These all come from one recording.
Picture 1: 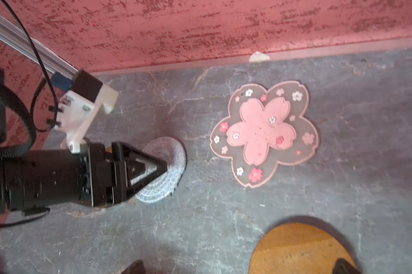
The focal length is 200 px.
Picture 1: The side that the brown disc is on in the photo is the right.
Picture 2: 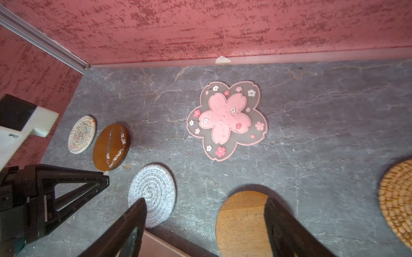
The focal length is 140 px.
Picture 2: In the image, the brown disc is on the left.
